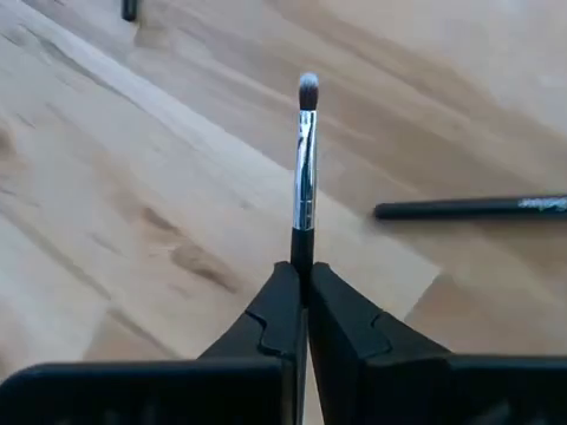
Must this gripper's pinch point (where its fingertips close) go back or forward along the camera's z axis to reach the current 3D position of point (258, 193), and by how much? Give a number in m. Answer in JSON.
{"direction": "forward", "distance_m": 0.031}

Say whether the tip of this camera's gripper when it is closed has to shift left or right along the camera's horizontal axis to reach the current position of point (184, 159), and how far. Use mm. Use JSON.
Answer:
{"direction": "left", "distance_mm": 45}

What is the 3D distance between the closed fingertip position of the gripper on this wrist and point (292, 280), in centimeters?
1.9

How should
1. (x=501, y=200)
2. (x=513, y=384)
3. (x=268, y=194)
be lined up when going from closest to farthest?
(x=513, y=384) → (x=501, y=200) → (x=268, y=194)

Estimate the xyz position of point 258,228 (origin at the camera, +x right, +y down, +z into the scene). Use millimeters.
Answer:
(-10, 6, 142)

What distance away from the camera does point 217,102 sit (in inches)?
5.56

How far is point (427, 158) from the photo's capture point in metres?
0.123

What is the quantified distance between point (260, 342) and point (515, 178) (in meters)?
0.097

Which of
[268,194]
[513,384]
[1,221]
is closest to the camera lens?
[513,384]

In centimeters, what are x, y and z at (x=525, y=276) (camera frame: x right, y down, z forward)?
(7.4, 2.0, 11.9)

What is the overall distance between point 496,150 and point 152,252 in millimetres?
129

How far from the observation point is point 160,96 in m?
0.148

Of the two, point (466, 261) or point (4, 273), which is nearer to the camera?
point (466, 261)

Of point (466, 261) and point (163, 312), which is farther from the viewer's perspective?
point (163, 312)

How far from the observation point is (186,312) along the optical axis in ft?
0.505

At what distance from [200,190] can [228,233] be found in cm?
2.0

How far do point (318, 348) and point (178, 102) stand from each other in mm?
106

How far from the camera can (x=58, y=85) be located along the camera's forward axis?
0.529 feet

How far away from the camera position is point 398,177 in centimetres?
12.6

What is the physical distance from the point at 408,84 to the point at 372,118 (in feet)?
0.049

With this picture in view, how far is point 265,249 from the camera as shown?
0.465ft

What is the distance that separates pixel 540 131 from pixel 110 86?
0.506ft

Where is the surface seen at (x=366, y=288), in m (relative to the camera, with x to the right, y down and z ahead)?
(0.029, 0.026, 0.133)

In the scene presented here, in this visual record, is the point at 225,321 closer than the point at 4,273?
Yes

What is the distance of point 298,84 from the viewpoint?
0.434 ft

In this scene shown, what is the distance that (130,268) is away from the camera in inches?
6.29

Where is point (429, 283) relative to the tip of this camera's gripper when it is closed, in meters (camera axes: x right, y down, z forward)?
(0.041, 0.005, 0.017)
